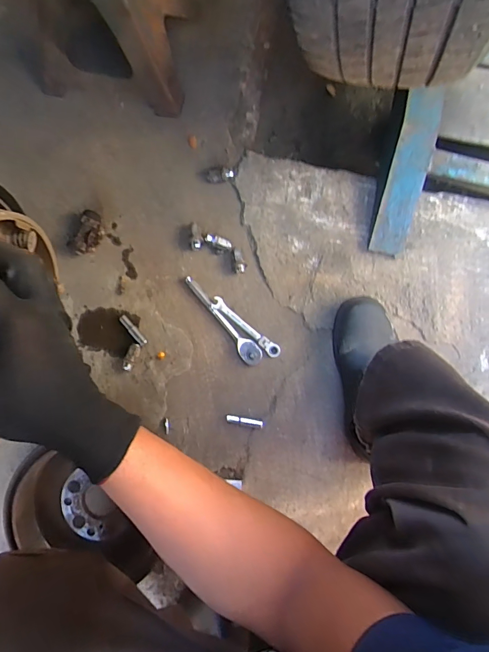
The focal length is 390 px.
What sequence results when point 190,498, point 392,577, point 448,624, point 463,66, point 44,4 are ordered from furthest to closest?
point 44,4 → point 463,66 → point 190,498 → point 392,577 → point 448,624

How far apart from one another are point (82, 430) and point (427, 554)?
0.787ft

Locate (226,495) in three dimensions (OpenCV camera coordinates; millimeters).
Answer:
(-15, 140, 323)

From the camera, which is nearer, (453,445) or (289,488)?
(453,445)

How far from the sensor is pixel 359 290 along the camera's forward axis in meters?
0.718

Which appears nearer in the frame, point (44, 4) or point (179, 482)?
point (179, 482)

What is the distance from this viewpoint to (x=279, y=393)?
28.16 inches

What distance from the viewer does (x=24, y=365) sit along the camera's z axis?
0.266 m

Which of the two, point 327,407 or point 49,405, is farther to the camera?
point 327,407

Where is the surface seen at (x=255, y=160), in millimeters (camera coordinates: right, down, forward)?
(21, -311, 735)

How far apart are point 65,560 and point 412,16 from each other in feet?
2.322

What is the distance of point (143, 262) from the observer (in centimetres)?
72.4

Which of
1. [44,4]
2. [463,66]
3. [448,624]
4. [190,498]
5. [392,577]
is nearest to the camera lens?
[448,624]

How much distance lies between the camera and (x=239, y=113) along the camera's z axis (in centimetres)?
75.9

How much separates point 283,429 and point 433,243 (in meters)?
0.438

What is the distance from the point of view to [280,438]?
70.6 centimetres

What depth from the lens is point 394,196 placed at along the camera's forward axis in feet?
2.216

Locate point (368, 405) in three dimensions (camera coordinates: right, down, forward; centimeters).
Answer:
(15.6, 10.0, 49.0)

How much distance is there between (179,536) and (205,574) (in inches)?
1.42

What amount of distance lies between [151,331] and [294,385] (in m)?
0.279

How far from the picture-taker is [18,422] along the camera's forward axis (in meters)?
0.265

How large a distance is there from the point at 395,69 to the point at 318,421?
0.528 m

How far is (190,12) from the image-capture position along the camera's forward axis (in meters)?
0.735
